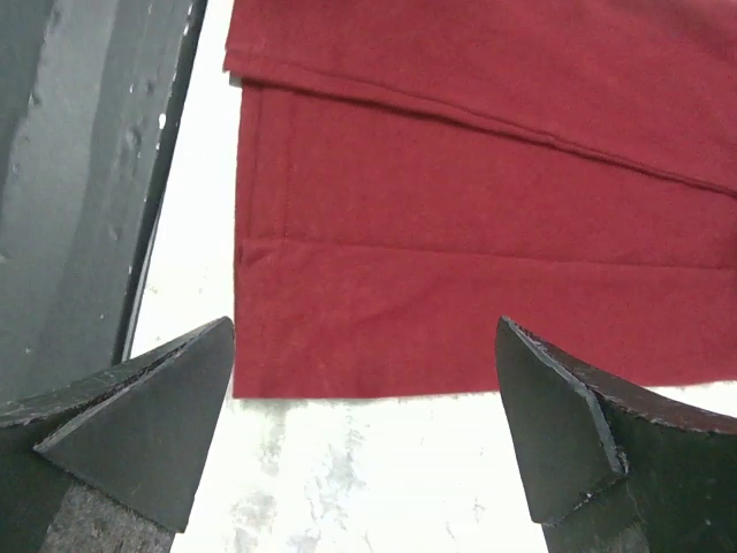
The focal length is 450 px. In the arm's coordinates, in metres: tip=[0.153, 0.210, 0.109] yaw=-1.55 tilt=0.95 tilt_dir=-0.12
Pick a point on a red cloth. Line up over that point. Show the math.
Red cloth: pixel (456, 166)
Where the gripper would land: (336, 319)
Error right in the image ≈ 0.069 m
Error up in the image ≈ 0.088 m
Image right, in the arm's axes = (cos(yaw), sin(yaw)) = (cos(-1.55), sin(-1.55)) = (0.021, -1.000)
Image up, in the arm's axes = (-sin(yaw), cos(yaw)) = (1.000, 0.021)
Move = error right × image right + error up × image up = 0.069 × (0.021, -1.000) + 0.088 × (1.000, 0.021) = (0.089, -0.067) m
Goal = tip + move = (0.153, 0.210) + (0.089, -0.067) = (0.242, 0.143) m
Length of the move = √(0.089² + (-0.067)²) = 0.111 m
Lined up before moving (within 0.02 m)? 0.111 ≥ 0.02, so no
